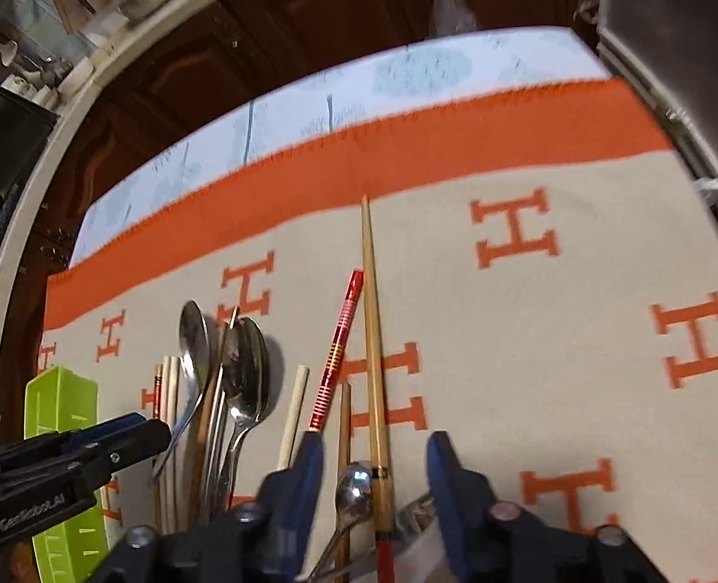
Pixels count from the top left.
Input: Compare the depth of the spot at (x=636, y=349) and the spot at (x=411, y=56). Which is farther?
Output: Of the pair the spot at (x=636, y=349) and the spot at (x=411, y=56), the one farther out is the spot at (x=411, y=56).
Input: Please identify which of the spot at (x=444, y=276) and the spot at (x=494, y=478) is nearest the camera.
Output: The spot at (x=444, y=276) and the spot at (x=494, y=478) differ in depth, and the closer of them is the spot at (x=494, y=478).
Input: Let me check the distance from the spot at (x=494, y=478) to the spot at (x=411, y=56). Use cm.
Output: The real-world distance between the spot at (x=494, y=478) and the spot at (x=411, y=56) is approximately 34.5 centimetres.
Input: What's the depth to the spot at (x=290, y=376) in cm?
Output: The z-distance from the camera to the spot at (x=290, y=376) is 20.6 centimetres.
